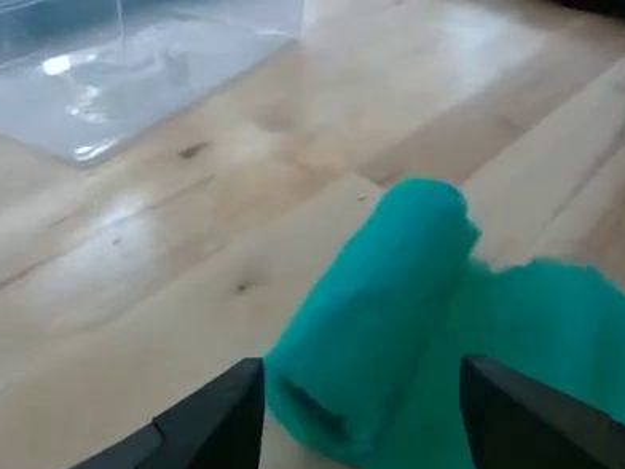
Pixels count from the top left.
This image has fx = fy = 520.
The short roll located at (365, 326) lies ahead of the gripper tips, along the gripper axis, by 3.6 cm.
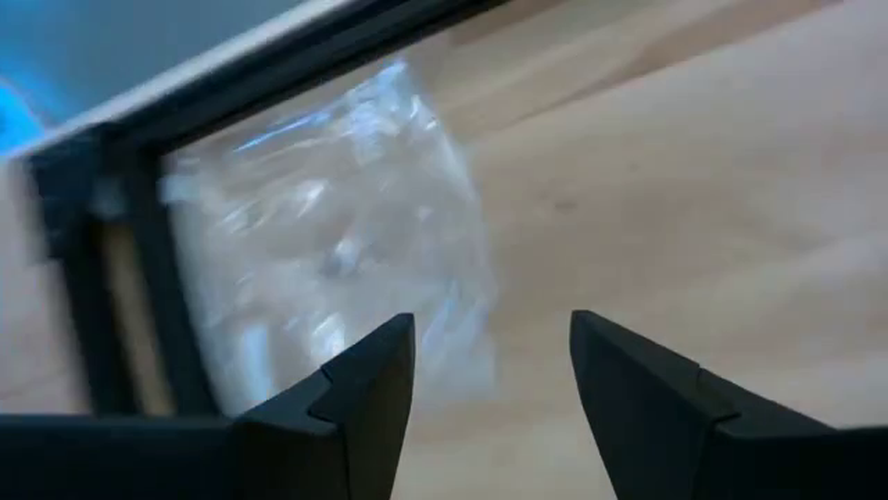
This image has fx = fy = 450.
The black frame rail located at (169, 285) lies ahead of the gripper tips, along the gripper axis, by 13.5 cm.
